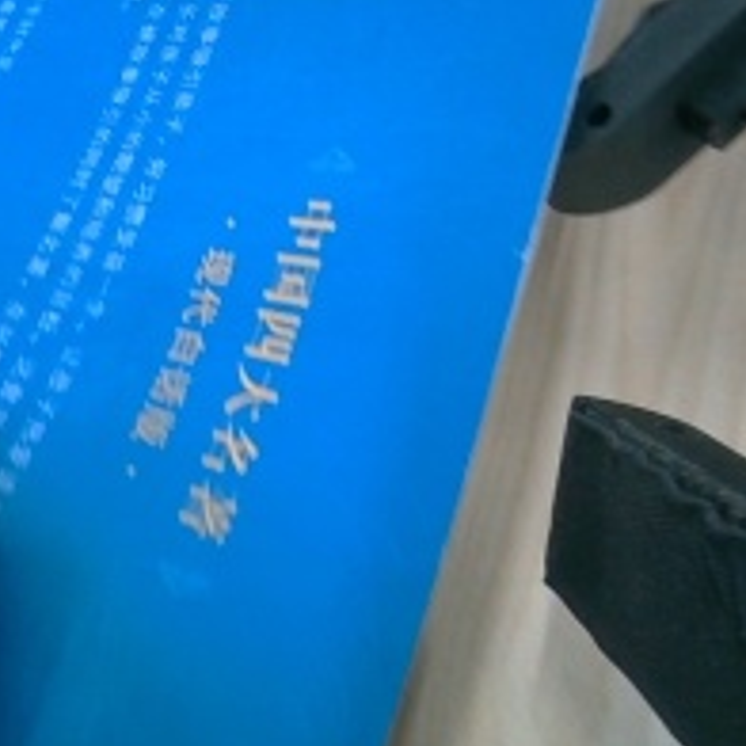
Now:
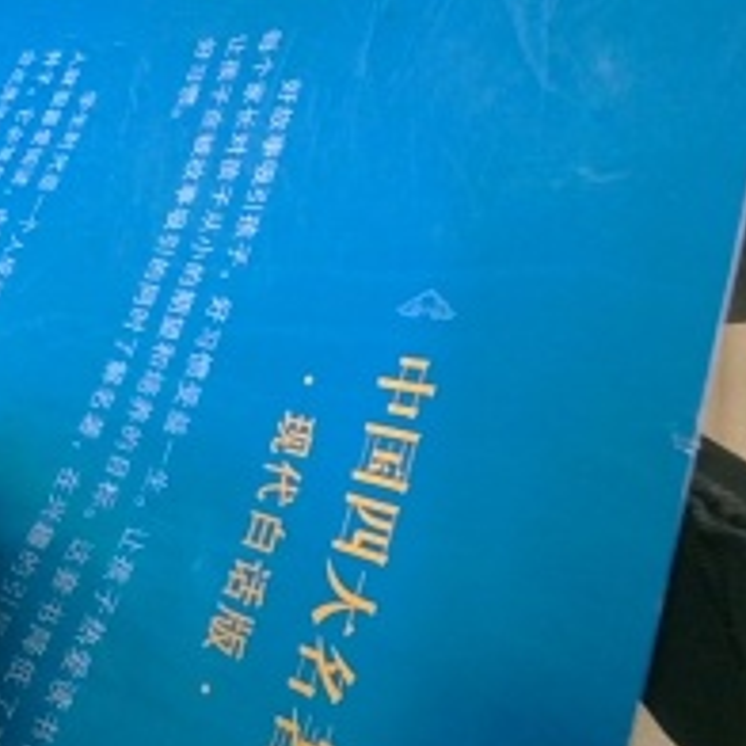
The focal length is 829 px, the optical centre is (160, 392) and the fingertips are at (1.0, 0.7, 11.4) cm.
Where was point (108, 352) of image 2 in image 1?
[55, 206]
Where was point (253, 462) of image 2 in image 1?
[180, 289]
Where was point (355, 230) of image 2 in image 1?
[270, 106]
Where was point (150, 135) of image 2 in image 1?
[100, 24]
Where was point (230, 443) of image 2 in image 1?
[160, 275]
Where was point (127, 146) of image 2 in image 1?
[78, 33]
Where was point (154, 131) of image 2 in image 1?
[103, 21]
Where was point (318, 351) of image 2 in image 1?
[238, 199]
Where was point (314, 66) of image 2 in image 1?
out of view
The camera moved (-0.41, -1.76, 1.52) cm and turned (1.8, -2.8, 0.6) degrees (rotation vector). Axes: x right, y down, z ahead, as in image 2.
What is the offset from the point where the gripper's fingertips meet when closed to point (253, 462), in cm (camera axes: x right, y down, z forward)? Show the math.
Match in image 1: (180, 289)
Lens distortion: small
Without the rotation = (180, 289) rotated by (-1.8, 2.8, -0.6) degrees = (220, 315)
Disparity in y = 315 - 462 = -147 px
Pixels from centre = 315 - 392 = -77 px
Depth = (focal length * move down - pixels from centre * move ahead) / disparity = (829 * (-1.76) - (-77) * 1.52) / (-147) = (-1459.04 - (-117.04)) / (-147) = -1342 / (-147) = 9.1 cm
Right of the camera = (x - centre x) * depth / focal length = (253 - 160) * 9.1 / 829 = 1.0 cm
Down from the camera = (y - centre y) * depth / focal length = (462 - 392) * 9.1 / 829 = 0.8 cm
From the fingertips = (right, down, depth) - fingertips = (1.0, 0.8, 9.1) - (1.0, 0.7, 11.4) = (0.0, 0.1, -2.3) cm
If I closed now, would that point be between the fingertips? yes
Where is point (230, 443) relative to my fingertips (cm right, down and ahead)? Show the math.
Match in image 1: (160, 275)
Lens distortion: small
Without the rotation = (160, 275) rotated by (-1.8, 2.8, -0.6) degrees = (199, 301)
Disparity in y = 301 - 443 = -142 px
Pixels from centre = 301 - 392 = -91 px
Depth = (focal length * move down - pixels from centre * move ahead) / disparity = (829 * (-1.76) - (-91) * 1.52) / (-142) = (-1459.04 - (-138.32)) / (-142) = -1320.72 / (-142) = 9.3 cm
Right of the camera = (x - centre x) * depth / focal length = (230 - 160) * 9.3 / 829 = 0.8 cm
Down from the camera = (y - centre y) * depth / focal length = (443 - 392) * 9.3 / 829 = 0.6 cm
From the fingertips = (right, down, depth) - fingertips = (0.8, 0.6, 9.3) - (1.0, 0.7, 11.4) = (-0.2, -0.1, -2.1) cm
If I closed now, would that point be between the fingertips? yes
